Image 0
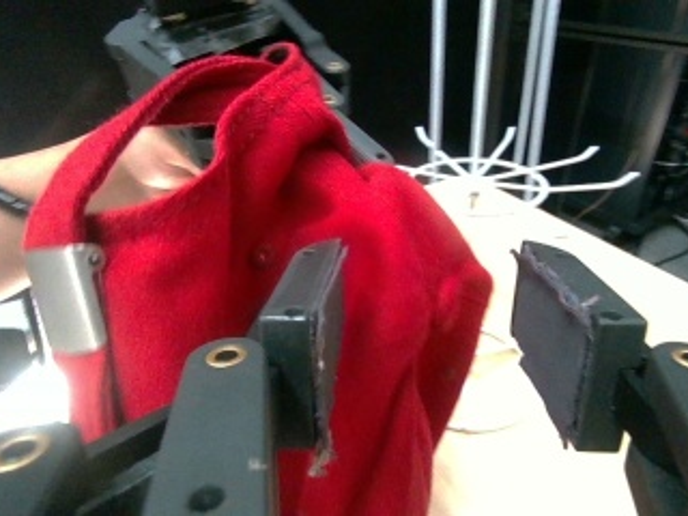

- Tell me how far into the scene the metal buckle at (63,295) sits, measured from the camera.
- 0.126 metres
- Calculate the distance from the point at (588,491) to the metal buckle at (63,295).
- 0.376 metres
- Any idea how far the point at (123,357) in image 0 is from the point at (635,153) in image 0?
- 1.831 metres
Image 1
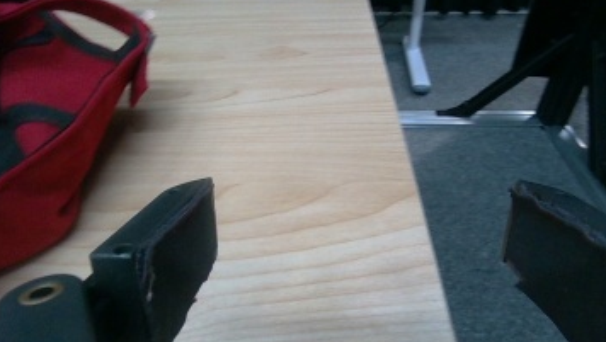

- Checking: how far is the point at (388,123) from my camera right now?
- 0.224 metres
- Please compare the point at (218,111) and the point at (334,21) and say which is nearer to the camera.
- the point at (218,111)
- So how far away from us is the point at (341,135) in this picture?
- 0.218 metres
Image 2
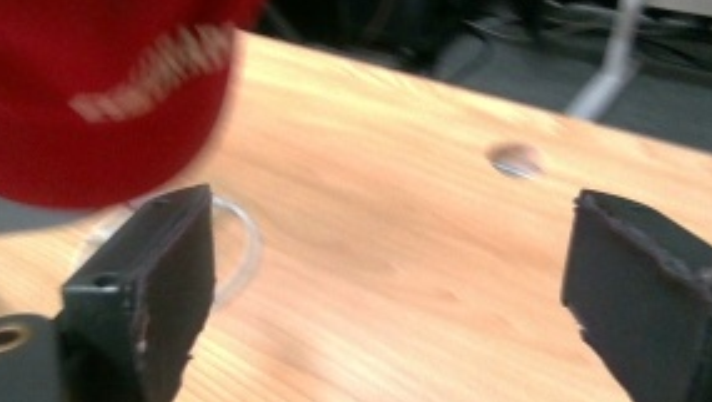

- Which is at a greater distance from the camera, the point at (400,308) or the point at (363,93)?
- the point at (363,93)
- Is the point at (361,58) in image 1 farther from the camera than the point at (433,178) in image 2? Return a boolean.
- false
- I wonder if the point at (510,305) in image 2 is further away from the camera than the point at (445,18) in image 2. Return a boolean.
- false
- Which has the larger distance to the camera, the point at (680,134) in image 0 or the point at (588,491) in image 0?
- the point at (680,134) in image 0
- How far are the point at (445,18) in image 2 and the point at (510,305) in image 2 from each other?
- 1.753 metres
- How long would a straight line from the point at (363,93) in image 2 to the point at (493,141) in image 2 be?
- 0.153 metres
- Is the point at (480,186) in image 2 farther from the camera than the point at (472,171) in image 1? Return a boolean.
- false
